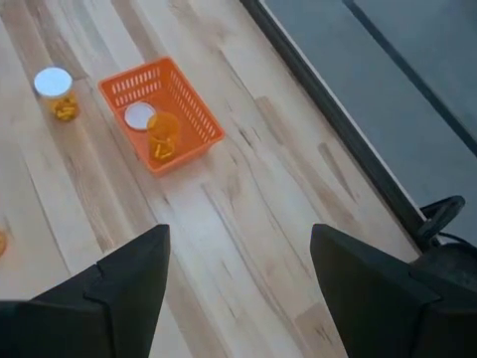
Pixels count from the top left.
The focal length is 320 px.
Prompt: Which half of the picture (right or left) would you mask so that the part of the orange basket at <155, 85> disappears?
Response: Left

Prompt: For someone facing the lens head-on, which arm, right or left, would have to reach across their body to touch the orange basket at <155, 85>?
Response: Left

